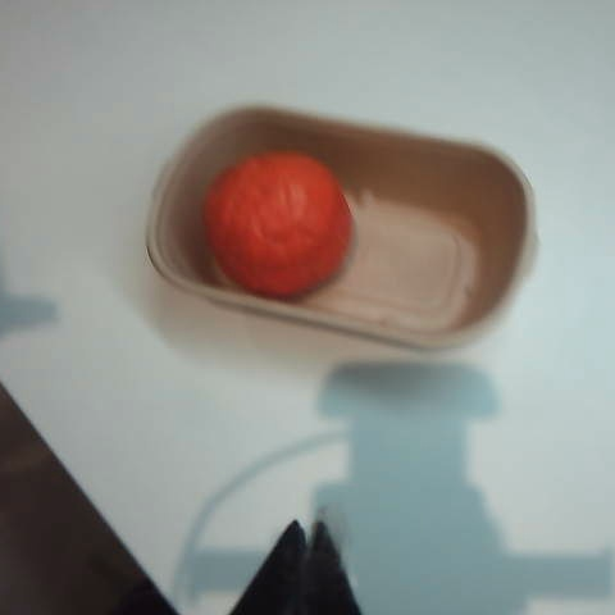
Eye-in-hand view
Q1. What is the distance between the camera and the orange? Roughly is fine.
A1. 27 cm

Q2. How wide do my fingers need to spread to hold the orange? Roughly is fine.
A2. 7 cm

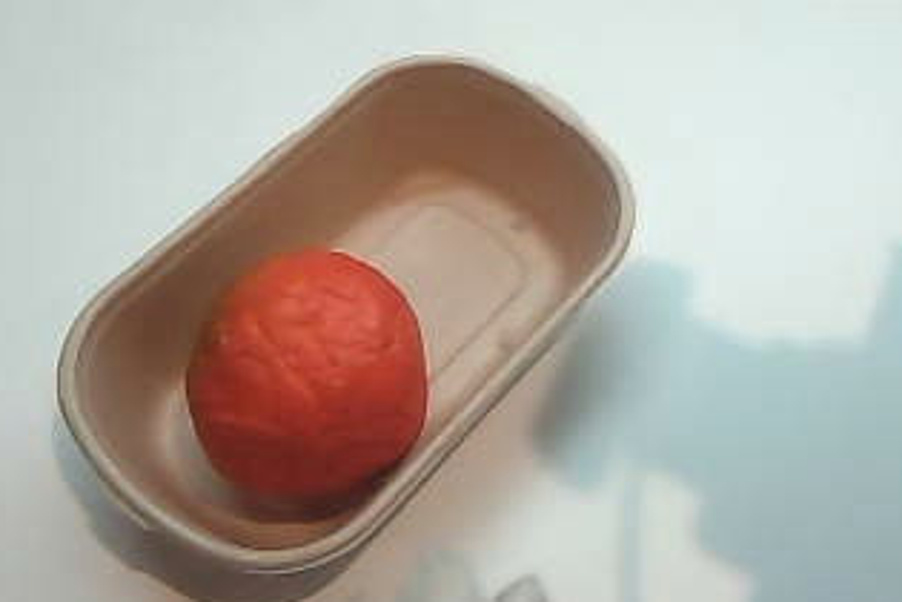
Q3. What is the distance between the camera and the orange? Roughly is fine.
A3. 36 cm

